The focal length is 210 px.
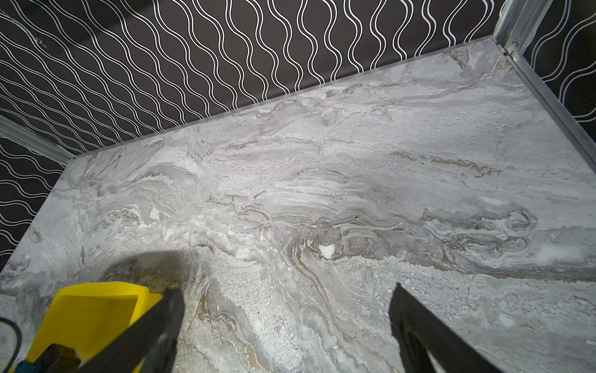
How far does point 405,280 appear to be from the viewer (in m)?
0.24

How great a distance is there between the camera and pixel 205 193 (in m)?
0.41

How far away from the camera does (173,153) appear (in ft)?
1.64

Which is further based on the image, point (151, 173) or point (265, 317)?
point (151, 173)

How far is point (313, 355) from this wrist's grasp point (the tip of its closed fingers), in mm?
196

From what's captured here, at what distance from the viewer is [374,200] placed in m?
0.29

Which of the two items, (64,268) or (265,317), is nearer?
(265,317)

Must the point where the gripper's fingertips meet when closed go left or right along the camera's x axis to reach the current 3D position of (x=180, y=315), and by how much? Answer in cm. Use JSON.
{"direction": "left", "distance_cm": 4.7}

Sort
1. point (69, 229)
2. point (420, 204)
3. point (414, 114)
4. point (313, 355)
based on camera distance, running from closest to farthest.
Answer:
1. point (313, 355)
2. point (420, 204)
3. point (414, 114)
4. point (69, 229)

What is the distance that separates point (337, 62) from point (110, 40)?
459 mm

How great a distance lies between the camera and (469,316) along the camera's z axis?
20.7cm

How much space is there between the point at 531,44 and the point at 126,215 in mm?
819

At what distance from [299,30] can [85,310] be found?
569mm

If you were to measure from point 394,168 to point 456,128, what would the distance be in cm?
10.1

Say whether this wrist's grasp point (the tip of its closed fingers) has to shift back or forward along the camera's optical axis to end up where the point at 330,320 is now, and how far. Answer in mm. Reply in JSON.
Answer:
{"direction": "forward", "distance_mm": 150}

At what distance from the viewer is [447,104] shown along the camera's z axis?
31.7 centimetres

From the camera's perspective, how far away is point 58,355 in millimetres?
226

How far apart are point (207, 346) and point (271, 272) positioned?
121mm

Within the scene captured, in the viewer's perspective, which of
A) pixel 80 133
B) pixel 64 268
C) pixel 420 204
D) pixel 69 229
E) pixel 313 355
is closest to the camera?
pixel 313 355

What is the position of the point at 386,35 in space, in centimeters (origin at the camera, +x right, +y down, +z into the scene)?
(18.0, -25.2, 38.2)

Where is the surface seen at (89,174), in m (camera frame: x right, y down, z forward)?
(-0.570, -0.017, 0.595)

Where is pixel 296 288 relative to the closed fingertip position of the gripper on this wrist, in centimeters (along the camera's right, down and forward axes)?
(1.2, 8.1, 17.8)

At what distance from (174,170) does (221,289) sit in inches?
11.23

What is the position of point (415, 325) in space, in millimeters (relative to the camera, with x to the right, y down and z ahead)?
(47, 50, 77)

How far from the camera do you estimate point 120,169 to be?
549 millimetres

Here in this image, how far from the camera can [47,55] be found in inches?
17.53

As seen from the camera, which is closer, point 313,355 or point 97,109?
point 313,355
